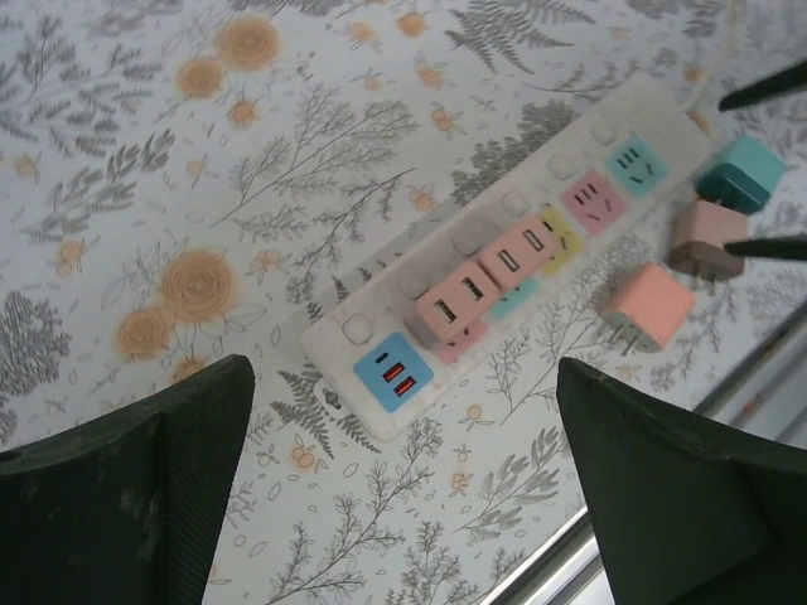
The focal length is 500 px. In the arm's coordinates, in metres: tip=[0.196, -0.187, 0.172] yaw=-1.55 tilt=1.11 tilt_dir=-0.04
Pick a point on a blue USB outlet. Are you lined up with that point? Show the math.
Blue USB outlet: pixel (394, 373)
Spot straight below the gripper: (375, 392)
Gap right in the picture ≈ 0.010 m
Gap up in the picture ≈ 0.010 m
Picture right, in the arm's axes = (cos(yaw), sin(yaw)) = (cos(-1.55), sin(-1.55)) = (0.021, -1.000)
Picture up, in the arm's axes = (-sin(yaw), cos(yaw)) = (1.000, 0.021)
Move = gap right × picture right + gap up × picture up = 0.010 × (0.021, -1.000) + 0.010 × (1.000, 0.021) = (0.010, -0.010) m
Goal = tip + move = (0.196, -0.187) + (0.010, -0.010) = (0.206, -0.197) m
Length of the move = √(0.010² + (-0.010)²) = 0.014 m
Lined up (within 0.02 m)? 0.014 < 0.02, so yes
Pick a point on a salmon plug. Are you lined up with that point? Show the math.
Salmon plug: pixel (650, 309)
Spot straight below the gripper: (375, 392)
Gap right in the picture ≈ 0.172 m
Gap up in the picture ≈ 0.053 m
Picture right, in the arm's axes = (cos(yaw), sin(yaw)) = (cos(-1.55), sin(-1.55)) = (0.021, -1.000)
Picture up, in the arm's axes = (-sin(yaw), cos(yaw)) = (1.000, 0.021)
Move = gap right × picture right + gap up × picture up = 0.172 × (0.021, -1.000) + 0.053 × (1.000, 0.021) = (0.057, -0.171) m
Goal = tip + move = (0.196, -0.187) + (0.057, -0.171) = (0.253, -0.358) m
Length of the move = √(0.057² + (-0.171)²) = 0.180 m
Lined up (within 0.02 m)? 0.180 ≥ 0.02, so no
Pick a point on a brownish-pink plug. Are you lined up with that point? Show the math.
Brownish-pink plug: pixel (706, 241)
Spot straight below the gripper: (375, 392)
Gap right in the picture ≈ 0.218 m
Gap up in the picture ≈ 0.100 m
Picture right, in the arm's axes = (cos(yaw), sin(yaw)) = (cos(-1.55), sin(-1.55)) = (0.021, -1.000)
Picture up, in the arm's axes = (-sin(yaw), cos(yaw)) = (1.000, 0.021)
Move = gap right × picture right + gap up × picture up = 0.218 × (0.021, -1.000) + 0.100 × (1.000, 0.021) = (0.105, -0.216) m
Goal = tip + move = (0.196, -0.187) + (0.105, -0.216) = (0.301, -0.403) m
Length of the move = √(0.105² + (-0.216)²) = 0.240 m
Lined up (within 0.02 m)? 0.240 ≥ 0.02, so no
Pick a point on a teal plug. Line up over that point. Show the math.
Teal plug: pixel (743, 174)
Spot straight below the gripper: (375, 392)
Gap right in the picture ≈ 0.251 m
Gap up in the picture ≈ 0.150 m
Picture right, in the arm's axes = (cos(yaw), sin(yaw)) = (cos(-1.55), sin(-1.55)) = (0.021, -1.000)
Picture up, in the arm's axes = (-sin(yaw), cos(yaw)) = (1.000, 0.021)
Move = gap right × picture right + gap up × picture up = 0.251 × (0.021, -1.000) + 0.150 × (1.000, 0.021) = (0.155, -0.248) m
Goal = tip + move = (0.196, -0.187) + (0.155, -0.248) = (0.351, -0.435) m
Length of the move = √(0.155² + (-0.248)²) = 0.292 m
Lined up before the move (within 0.02 m)? 0.292 ≥ 0.02, so no
